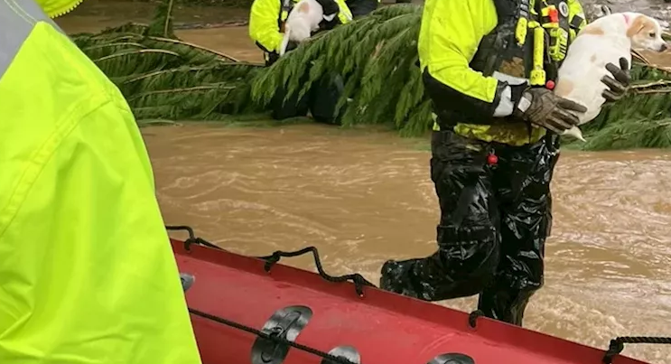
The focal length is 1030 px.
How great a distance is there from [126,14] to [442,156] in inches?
437

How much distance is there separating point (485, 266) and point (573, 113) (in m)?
0.65

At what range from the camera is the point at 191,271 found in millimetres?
3318

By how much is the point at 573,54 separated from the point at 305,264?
82.1 inches

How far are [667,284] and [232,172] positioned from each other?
304 centimetres

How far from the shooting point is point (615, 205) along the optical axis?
5766mm

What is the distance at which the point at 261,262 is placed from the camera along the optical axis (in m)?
3.28

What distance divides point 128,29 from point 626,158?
4205 millimetres

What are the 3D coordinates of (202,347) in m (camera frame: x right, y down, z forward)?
(-0.39, 0.49, 3.02)

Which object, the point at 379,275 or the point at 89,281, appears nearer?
the point at 89,281

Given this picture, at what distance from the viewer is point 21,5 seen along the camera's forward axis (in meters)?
1.03

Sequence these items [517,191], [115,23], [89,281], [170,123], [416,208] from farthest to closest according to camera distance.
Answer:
1. [115,23]
2. [170,123]
3. [416,208]
4. [517,191]
5. [89,281]

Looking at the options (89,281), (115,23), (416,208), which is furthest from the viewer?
(115,23)

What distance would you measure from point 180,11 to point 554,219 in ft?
31.3

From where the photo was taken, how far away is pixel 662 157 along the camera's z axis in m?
6.57

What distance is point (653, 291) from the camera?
4667mm

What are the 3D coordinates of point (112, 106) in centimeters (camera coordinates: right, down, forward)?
(-22, -8, 103)

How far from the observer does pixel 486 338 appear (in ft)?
8.69

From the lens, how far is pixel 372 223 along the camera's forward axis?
575 cm

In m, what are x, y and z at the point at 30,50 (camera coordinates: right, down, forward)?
(-0.30, -0.13, 1.00)

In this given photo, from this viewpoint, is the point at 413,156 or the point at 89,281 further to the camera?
the point at 413,156

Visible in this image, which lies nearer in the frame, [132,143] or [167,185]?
[132,143]

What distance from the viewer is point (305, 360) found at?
9.16 ft
